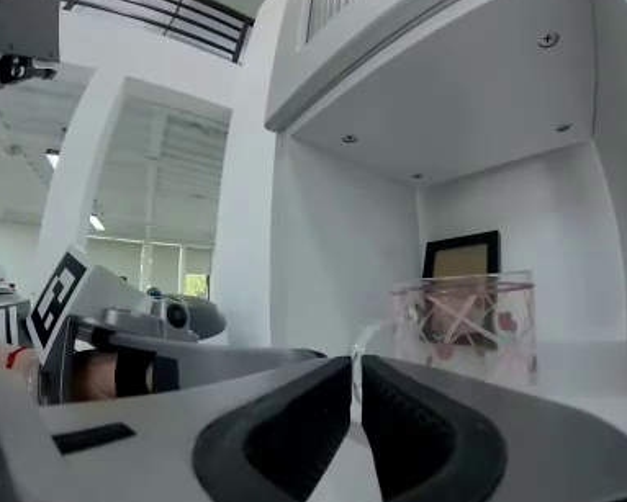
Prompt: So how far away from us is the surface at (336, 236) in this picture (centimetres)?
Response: 25.4 centimetres

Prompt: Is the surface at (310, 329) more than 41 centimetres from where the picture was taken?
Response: no

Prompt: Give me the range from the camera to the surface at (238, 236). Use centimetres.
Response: 119.1 centimetres

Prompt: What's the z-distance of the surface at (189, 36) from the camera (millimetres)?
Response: 1636 millimetres

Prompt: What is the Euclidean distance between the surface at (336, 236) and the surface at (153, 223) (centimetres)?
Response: 493.1 centimetres

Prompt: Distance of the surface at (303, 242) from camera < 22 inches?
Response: yes

